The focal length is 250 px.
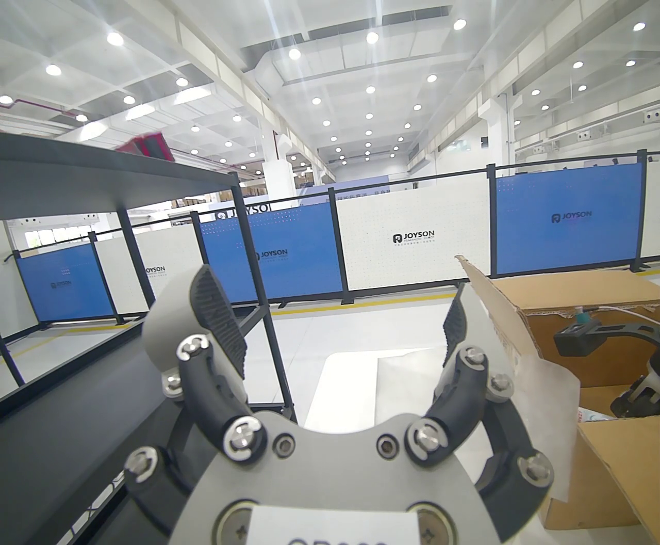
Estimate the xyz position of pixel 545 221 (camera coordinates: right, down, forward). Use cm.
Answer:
(197.8, -48.6, 224.2)

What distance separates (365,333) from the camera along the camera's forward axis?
76.28 inches

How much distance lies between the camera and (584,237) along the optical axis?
88.26 inches

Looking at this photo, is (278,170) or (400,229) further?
(278,170)

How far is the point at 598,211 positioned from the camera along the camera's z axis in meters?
2.16

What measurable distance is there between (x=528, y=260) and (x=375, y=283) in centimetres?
151.1

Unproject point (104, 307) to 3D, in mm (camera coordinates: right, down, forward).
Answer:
(-2892, 434, 2907)

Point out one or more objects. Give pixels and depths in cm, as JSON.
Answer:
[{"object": "box", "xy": [566, 294], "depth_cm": 42.3}]

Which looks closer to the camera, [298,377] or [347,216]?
[298,377]

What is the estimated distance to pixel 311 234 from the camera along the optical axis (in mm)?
2492

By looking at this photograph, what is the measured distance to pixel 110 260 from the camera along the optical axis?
2.73m

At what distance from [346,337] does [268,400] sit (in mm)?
763

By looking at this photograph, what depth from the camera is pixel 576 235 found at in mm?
2245

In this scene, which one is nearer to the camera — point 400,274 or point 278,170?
point 400,274

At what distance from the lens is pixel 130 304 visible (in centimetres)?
284.4

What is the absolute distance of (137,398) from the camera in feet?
1.21

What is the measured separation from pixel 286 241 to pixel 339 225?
1.856ft

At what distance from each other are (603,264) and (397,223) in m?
2.15
